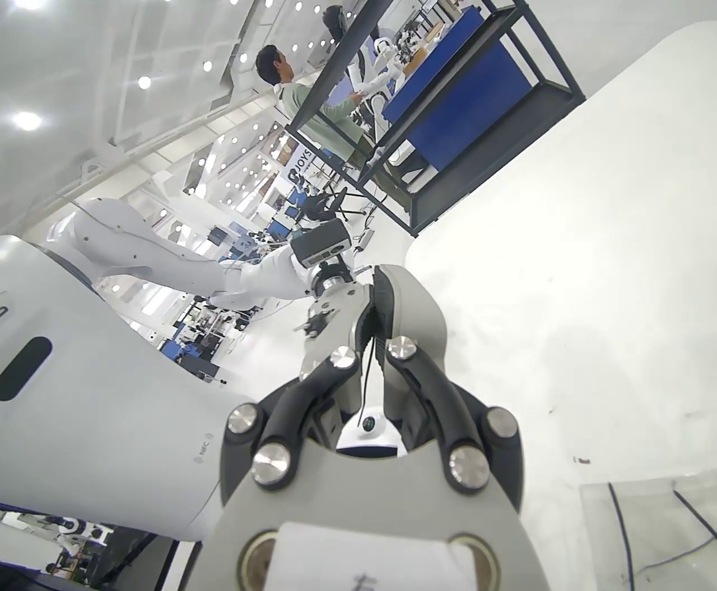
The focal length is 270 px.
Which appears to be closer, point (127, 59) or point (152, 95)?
point (127, 59)

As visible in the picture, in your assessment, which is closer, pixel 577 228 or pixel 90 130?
pixel 577 228

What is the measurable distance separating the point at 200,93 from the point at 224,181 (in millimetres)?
1621

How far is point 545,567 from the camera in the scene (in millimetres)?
170

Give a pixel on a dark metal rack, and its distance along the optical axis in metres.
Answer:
(449, 107), 1.347 metres

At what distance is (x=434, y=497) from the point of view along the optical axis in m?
0.052

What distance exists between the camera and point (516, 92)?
1.242 m

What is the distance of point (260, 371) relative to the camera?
312.7cm

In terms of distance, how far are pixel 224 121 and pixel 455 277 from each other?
21.471 feet

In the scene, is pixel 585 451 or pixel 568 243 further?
pixel 568 243

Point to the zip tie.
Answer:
[367, 378]

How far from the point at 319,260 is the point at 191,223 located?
5461 millimetres

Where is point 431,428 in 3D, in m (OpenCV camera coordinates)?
(0.018, 0.038, 0.070)

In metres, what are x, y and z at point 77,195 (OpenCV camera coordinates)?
(-4.169, -1.275, 3.522)

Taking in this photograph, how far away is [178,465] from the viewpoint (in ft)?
1.077

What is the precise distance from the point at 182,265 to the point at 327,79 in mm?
898

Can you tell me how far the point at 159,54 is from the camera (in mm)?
3488

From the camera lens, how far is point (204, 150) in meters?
5.042

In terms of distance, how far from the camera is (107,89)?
3163mm
